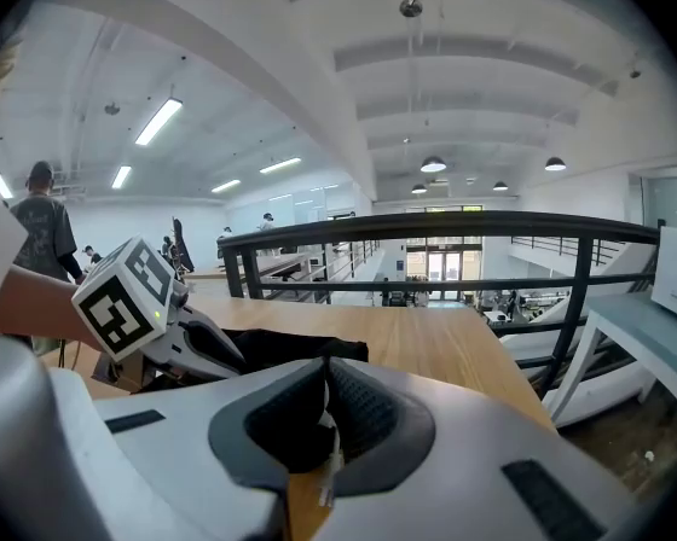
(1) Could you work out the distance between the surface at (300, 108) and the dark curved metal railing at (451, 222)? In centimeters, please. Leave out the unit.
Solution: 177.7
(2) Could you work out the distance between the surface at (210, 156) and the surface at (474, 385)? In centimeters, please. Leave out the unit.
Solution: 663.2
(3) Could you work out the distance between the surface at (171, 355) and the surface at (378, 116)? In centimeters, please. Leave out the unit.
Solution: 489.2
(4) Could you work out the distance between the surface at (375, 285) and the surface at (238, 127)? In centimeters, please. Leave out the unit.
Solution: 499.2
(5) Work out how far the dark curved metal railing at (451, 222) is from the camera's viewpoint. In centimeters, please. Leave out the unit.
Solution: 49.8
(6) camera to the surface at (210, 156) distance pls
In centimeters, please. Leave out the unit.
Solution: 417.2
